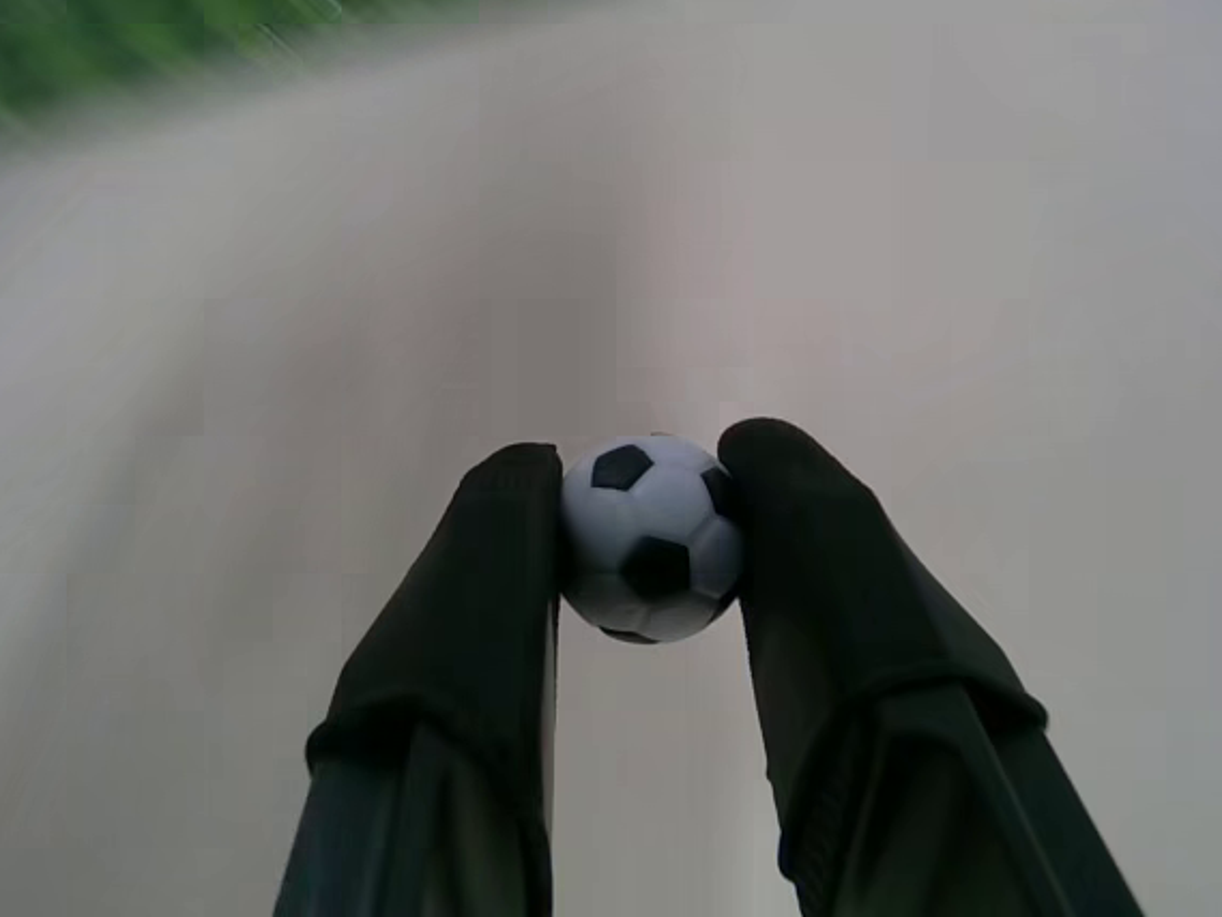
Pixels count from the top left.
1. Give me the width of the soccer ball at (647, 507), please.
Best guess: 1.7 centimetres.
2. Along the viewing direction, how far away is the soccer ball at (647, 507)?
Its depth is about 8.2 centimetres.
